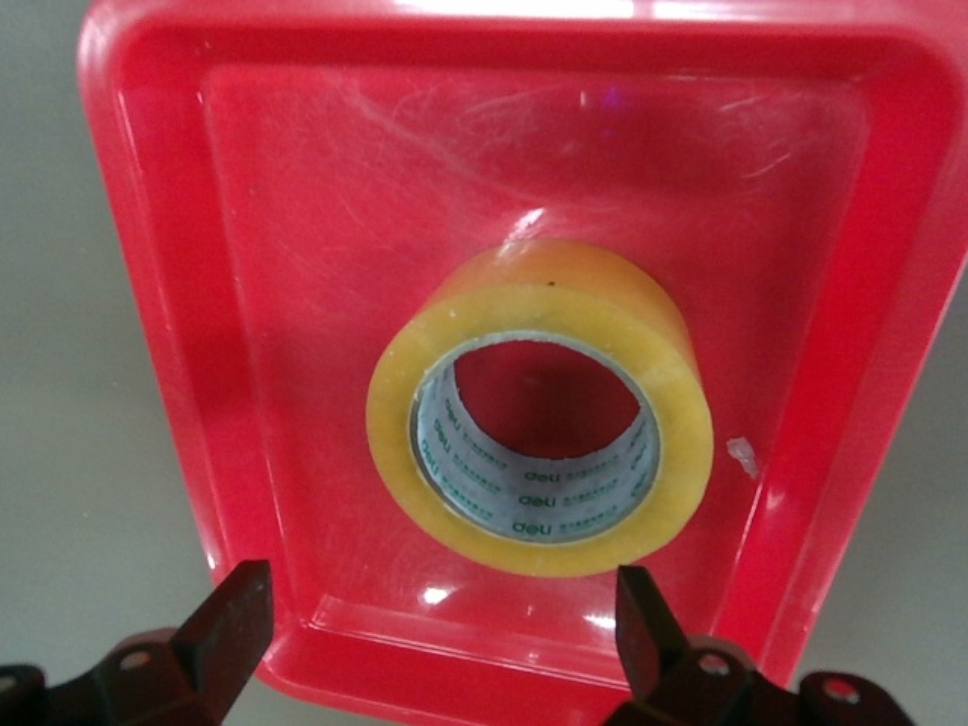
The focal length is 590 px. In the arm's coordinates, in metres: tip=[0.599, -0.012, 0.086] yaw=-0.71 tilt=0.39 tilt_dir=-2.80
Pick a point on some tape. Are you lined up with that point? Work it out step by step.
Tape: pixel (519, 513)
Spot straight below the gripper: (501, 418)
Gap right in the image ≈ 0.013 m
Gap up in the image ≈ -0.019 m
Image right, in the arm's axes = (cos(yaw), sin(yaw)) = (cos(-0.71), sin(-0.71)) = (0.758, -0.652)
Image up, in the arm's axes = (-sin(yaw), cos(yaw)) = (0.652, 0.758)
Move = gap right × image right + gap up × image up = 0.013 × (0.758, -0.652) + (-0.019) × (0.652, 0.758) = (-0.003, -0.023) m
New position = tip + move = (0.599, -0.012) + (-0.003, -0.023) = (0.596, -0.035) m
Length of the move = √((-0.003)² + (-0.023)²) = 0.023 m
Lined up (within 0.02 m)? 0.023 ≥ 0.02, so no
